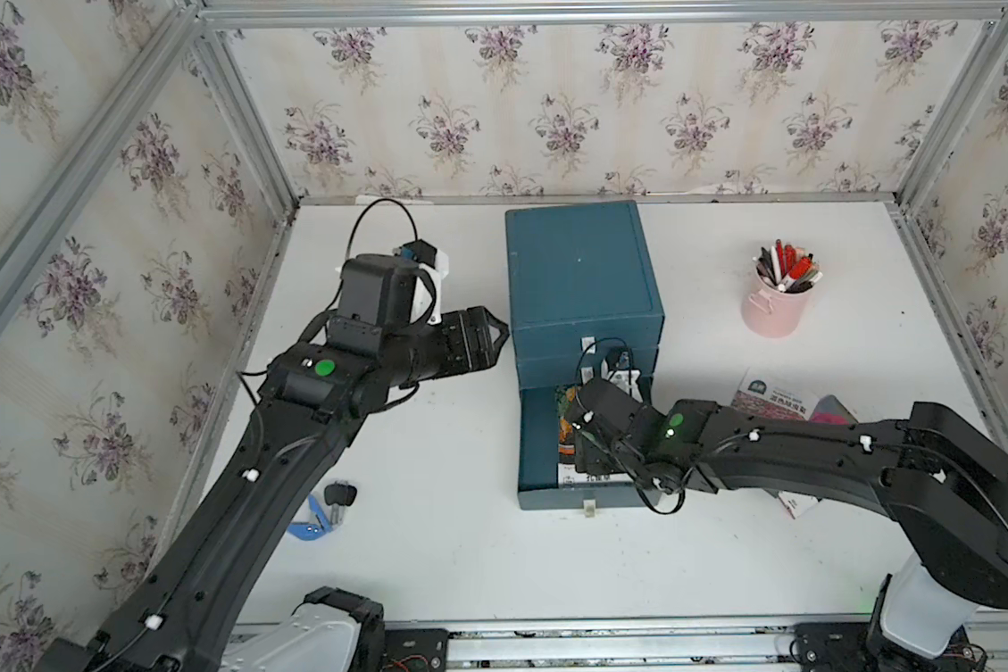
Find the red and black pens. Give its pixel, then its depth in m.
(779, 264), 1.001 m
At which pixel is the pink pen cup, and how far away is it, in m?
(772, 312), 0.973 m
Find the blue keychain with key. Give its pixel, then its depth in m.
(339, 497), 0.843 m
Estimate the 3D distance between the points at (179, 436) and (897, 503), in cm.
93.6
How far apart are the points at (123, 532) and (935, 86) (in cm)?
135.6
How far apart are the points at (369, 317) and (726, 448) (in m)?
0.33
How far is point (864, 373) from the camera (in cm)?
100.2
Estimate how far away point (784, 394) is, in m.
0.96
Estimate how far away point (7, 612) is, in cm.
66.0
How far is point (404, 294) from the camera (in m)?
0.59
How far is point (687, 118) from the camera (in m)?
1.15
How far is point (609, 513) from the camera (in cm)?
85.5
